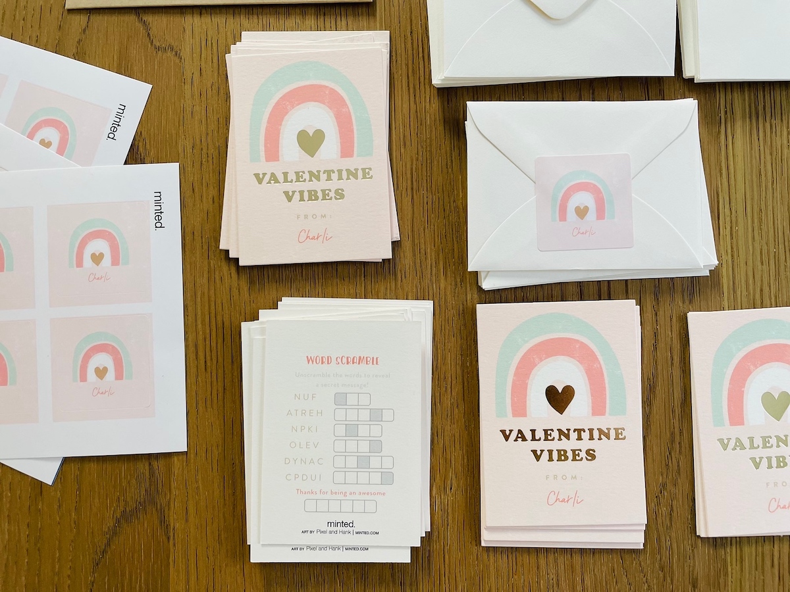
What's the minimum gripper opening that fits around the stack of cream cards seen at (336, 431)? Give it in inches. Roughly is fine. ~3 in
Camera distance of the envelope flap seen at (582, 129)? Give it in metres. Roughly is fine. ~0.33 m
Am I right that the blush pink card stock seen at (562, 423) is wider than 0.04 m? yes
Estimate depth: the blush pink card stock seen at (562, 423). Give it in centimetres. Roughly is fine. ~33 cm
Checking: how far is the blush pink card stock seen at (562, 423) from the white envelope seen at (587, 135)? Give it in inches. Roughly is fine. ~5 in
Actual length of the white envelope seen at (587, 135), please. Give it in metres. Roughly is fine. ~0.09 m
